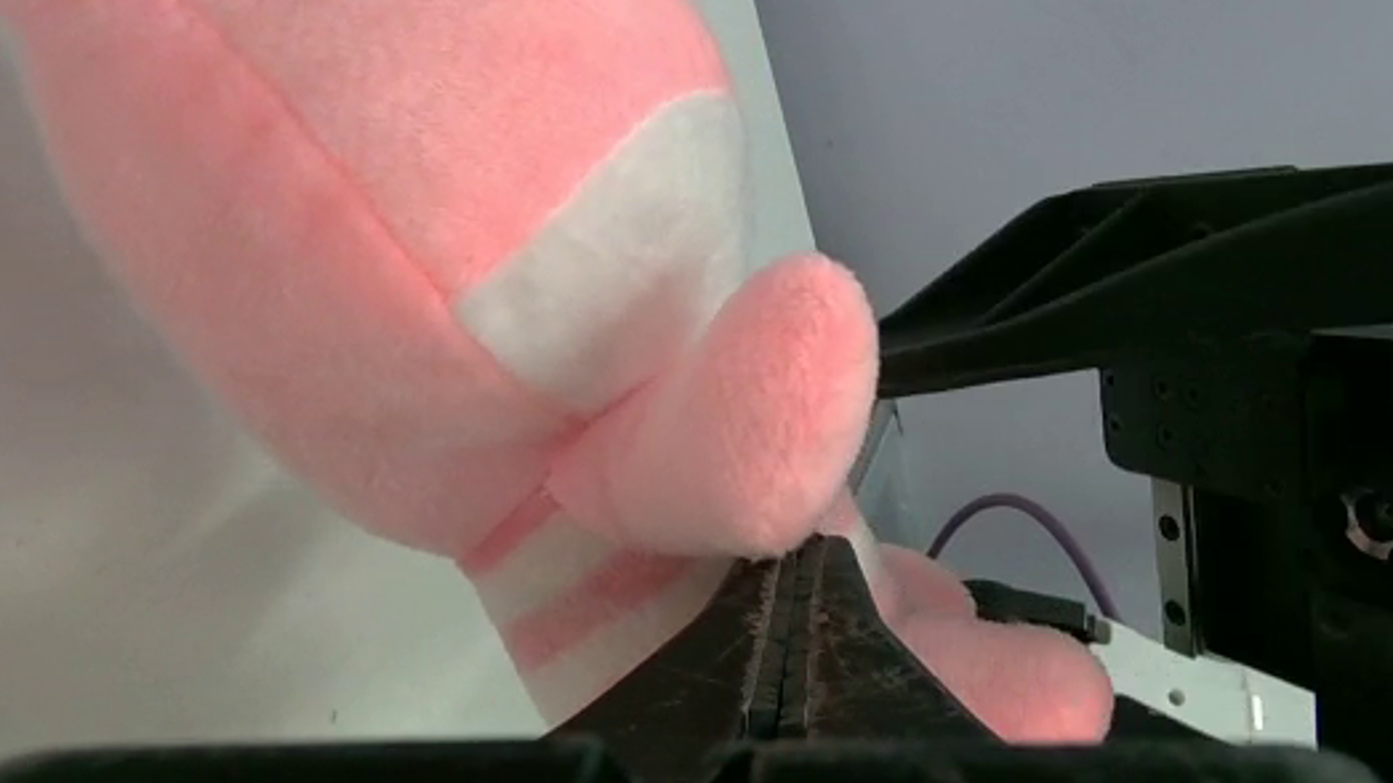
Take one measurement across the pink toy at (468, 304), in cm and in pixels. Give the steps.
Real span ≈ 7.5 cm
Endpoints: (258, 434), (741, 136)
Span in the image = √((741 − 258)² + (434 − 136)²) = 568 px
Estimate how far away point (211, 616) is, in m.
0.222
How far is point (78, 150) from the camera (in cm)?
11.9
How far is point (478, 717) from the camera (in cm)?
30.2
